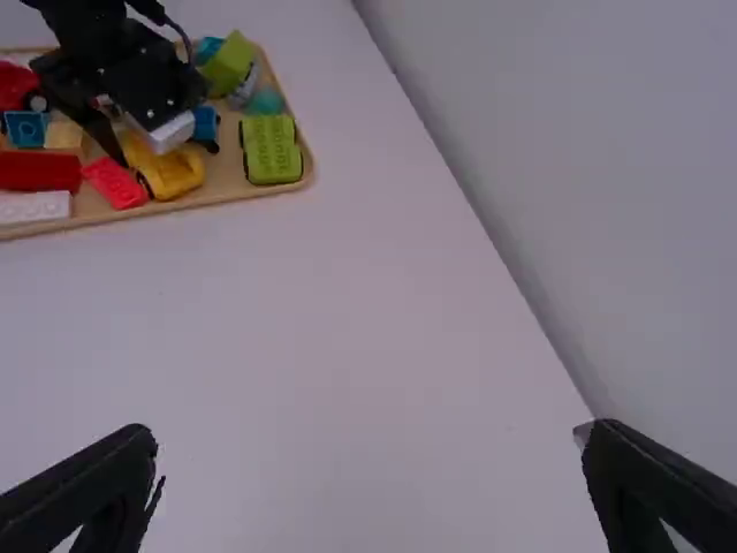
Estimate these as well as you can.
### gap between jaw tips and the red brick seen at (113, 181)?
about 17.4 inches

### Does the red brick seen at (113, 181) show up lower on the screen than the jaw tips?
no

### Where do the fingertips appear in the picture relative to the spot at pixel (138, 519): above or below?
above

